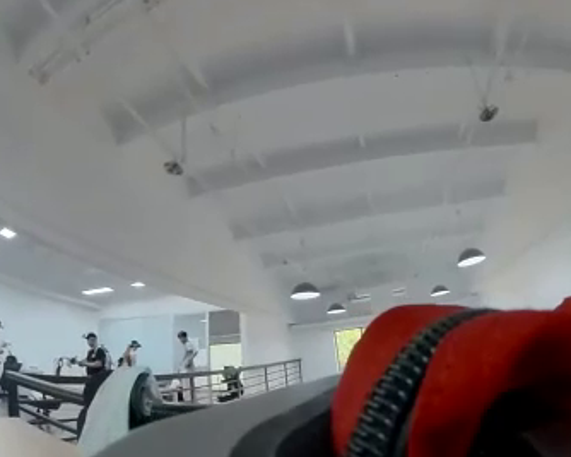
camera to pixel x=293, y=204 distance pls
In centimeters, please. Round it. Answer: 491 cm
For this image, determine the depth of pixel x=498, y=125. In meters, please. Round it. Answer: 2.75 m
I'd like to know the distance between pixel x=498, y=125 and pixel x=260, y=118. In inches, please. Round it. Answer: 131 in
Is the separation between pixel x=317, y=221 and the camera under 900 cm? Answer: yes
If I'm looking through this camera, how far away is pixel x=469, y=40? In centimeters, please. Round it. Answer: 179 cm
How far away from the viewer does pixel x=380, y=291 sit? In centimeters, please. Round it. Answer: 680 cm
